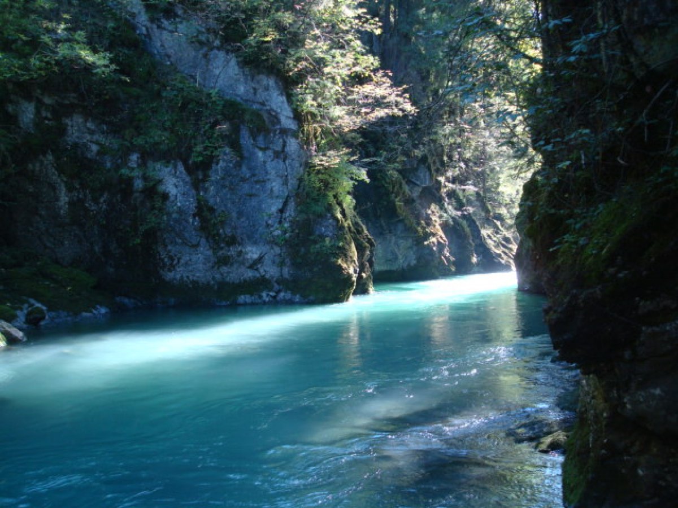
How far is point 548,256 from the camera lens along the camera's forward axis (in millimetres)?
7180

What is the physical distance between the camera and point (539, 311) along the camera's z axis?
489 inches

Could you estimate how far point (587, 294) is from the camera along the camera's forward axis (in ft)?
10.6

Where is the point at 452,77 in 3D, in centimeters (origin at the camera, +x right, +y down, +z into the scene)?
(114, -177, 495)

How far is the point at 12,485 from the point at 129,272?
1131 centimetres

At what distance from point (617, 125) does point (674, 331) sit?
5.64ft

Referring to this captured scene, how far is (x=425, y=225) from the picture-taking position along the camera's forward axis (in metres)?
24.2

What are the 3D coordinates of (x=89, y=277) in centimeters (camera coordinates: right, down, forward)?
(-712, 67, 1416)

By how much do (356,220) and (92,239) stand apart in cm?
869

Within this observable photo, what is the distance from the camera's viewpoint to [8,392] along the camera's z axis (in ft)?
22.7

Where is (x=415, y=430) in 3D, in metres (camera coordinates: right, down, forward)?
(0.79, 1.84, 5.14)

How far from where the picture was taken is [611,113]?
4.02 metres

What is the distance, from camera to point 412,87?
22.8m

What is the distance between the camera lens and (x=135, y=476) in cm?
438

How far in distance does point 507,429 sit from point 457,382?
1.71 meters

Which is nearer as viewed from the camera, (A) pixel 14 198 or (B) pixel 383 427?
(B) pixel 383 427

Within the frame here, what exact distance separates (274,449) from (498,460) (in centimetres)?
209

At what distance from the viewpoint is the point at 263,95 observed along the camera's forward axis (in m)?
16.2

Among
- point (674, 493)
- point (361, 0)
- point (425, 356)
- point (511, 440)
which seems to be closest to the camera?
point (674, 493)

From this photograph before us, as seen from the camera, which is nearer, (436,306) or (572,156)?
(572,156)

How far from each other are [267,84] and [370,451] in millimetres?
14012

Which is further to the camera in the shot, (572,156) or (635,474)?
(572,156)

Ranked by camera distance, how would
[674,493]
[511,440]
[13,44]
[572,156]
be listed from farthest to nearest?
[13,44] > [511,440] > [572,156] > [674,493]
